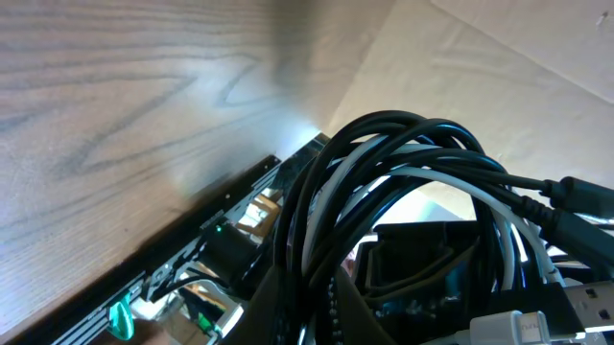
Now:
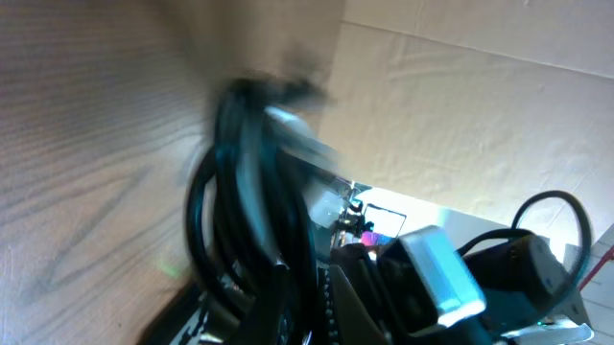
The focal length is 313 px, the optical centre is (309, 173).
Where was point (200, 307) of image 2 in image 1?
[201, 235]
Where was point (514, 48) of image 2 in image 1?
[568, 67]
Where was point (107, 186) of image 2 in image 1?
[158, 80]
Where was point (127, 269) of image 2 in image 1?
[148, 176]
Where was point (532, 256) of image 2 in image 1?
moved
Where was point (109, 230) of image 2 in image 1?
[146, 129]
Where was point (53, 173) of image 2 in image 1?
[115, 46]
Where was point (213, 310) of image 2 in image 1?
[212, 241]
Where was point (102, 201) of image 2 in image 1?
[148, 95]
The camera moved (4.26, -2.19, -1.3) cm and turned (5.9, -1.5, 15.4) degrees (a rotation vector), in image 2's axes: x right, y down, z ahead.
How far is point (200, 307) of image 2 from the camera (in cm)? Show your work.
Same point in image 1: (201, 235)
Lens distortion: small
Without the rotation = (201, 235) rotated by (-5.9, 1.5, -15.4) degrees = (232, 295)
Shift in x = 232 − 200 = 32 px
Pixels from centre = 232 − 309 = -77 px
Depth = (focal length × move right − pixels from centre × move ahead) ÷ shift = (313 × 4.26 − (-77) × (-1.3)) ÷ 32 = (1333.38 − 100.1) ÷ 32 = 1233.28 ÷ 32 = 38.5 cm
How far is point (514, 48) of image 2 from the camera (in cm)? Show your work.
Same point in image 1: (568, 67)
Lens distortion: small
Without the rotation = (568, 67) rotated by (-5.9, 1.5, -15.4) degrees = (538, 36)
Shift in x = 538 − 514 = 24 px
Pixels from centre = 538 − 309 = 229 px
Depth = (focal length × move right − pixels from centre × move ahead) ÷ shift = (313 × 4.26 − 229 × (-1.3)) ÷ 24 = (1333.38 − (-297.7)) ÷ 24 = 1631.08 ÷ 24 = 68.0 cm
